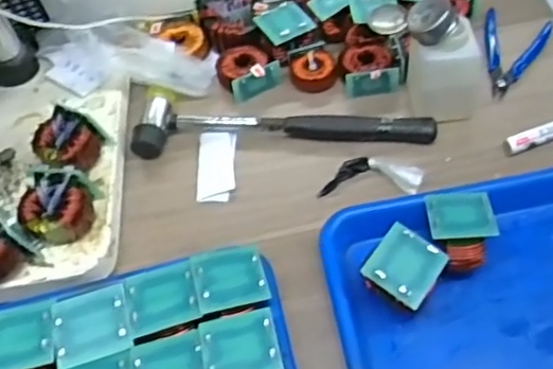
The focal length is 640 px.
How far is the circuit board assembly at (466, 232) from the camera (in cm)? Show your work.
Edge pixels: (462, 191), (462, 273)
Real size ≈ 6.1 cm
Size in pixels = 273 - 191 = 82 px
Distance = focal length × real size / size in pixels = 640 × 6.1 / 82 = 47.6 cm
